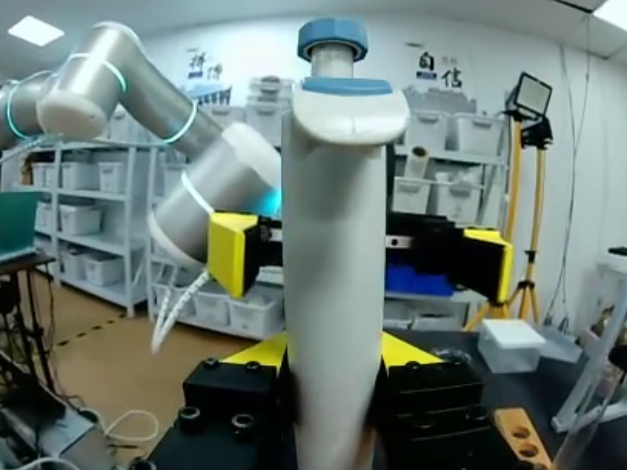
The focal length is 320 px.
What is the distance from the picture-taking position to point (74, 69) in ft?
1.11

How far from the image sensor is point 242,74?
8.074ft

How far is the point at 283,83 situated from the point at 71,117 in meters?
1.77

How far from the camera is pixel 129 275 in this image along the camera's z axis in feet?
7.41

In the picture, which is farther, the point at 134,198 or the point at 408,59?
the point at 134,198

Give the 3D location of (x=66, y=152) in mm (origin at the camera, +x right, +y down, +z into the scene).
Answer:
(-2716, -837, 2703)

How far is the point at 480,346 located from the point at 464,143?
1456 millimetres

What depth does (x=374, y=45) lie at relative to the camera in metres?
2.22

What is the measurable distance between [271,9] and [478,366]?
2.87 meters

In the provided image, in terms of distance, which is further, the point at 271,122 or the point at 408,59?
the point at 408,59

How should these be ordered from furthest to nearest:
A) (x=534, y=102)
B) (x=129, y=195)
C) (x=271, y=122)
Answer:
(x=129, y=195), (x=271, y=122), (x=534, y=102)

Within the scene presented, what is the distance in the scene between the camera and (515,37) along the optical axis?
1950 mm

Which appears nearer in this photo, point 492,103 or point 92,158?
point 492,103

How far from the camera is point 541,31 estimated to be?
1806 mm

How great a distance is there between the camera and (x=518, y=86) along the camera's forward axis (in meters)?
1.34

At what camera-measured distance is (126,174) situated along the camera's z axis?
2244mm

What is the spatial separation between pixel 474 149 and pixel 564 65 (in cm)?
154.1

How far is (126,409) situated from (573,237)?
3.25 metres

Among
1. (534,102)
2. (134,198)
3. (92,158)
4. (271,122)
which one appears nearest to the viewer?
(534,102)

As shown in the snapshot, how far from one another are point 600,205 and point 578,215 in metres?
0.28

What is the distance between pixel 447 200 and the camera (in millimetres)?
1731

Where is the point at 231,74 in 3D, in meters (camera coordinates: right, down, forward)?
(-0.726, -1.361, 2.480)

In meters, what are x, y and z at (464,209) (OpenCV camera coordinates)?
(0.869, -0.140, 1.723)
